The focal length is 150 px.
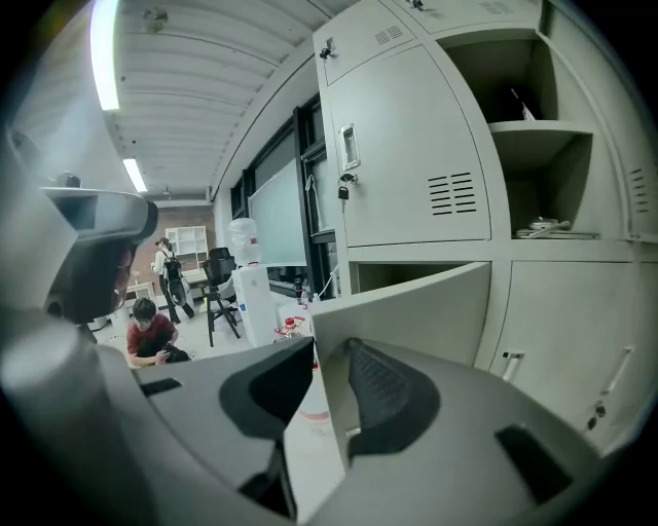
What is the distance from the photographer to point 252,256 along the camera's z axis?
1.427 metres

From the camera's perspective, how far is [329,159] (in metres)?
0.325

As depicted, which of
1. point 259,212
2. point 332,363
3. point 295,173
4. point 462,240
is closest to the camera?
point 332,363

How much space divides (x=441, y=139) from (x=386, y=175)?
0.112 meters

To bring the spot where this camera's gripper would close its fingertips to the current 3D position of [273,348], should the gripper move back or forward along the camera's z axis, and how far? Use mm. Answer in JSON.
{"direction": "back", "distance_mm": 24}

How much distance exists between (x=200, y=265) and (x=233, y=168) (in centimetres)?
259.6

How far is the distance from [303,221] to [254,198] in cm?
164.0

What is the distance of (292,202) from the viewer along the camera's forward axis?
168.4 centimetres

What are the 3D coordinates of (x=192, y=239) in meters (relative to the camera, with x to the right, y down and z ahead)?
(-3.552, -0.608, 3.147)

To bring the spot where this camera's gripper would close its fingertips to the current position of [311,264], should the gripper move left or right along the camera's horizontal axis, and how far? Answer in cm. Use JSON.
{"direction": "left", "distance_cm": 20.0}

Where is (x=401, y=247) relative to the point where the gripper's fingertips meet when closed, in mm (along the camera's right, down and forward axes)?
(128, -82, 151)

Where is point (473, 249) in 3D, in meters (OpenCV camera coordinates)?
(0.206, -0.021, 0.181)

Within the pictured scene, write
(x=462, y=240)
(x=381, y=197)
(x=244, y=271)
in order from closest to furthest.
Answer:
(x=462, y=240)
(x=381, y=197)
(x=244, y=271)

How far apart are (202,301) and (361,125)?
470.4 cm

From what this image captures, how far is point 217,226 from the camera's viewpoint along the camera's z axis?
129.72 inches

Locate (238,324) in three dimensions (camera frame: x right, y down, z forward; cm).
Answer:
(-143.4, 92.0, 206.4)

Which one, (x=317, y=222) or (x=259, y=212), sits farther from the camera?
(x=259, y=212)

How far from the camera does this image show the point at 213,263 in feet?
6.210

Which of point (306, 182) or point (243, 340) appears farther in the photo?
point (243, 340)

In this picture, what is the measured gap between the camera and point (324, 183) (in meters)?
1.352

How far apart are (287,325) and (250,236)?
0.927 metres

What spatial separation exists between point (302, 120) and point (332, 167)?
5.679 feet

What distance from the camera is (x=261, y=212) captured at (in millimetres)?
2278

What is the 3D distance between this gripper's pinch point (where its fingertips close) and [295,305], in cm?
163.2

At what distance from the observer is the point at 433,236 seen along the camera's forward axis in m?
0.219

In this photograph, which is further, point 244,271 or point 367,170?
point 244,271

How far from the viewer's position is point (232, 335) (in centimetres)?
173.0
